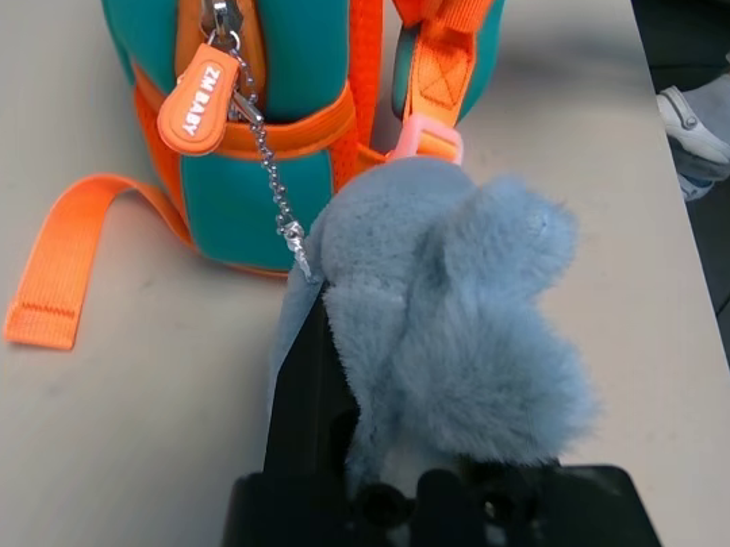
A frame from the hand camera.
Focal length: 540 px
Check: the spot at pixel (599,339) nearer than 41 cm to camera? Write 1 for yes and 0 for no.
1

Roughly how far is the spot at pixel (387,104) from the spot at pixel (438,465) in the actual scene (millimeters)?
about 275 mm

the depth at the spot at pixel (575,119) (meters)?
about 0.326 m

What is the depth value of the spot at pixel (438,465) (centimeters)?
about 7.6 cm

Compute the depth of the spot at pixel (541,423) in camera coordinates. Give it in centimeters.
about 6.7 cm

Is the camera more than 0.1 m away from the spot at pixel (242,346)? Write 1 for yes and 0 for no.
1

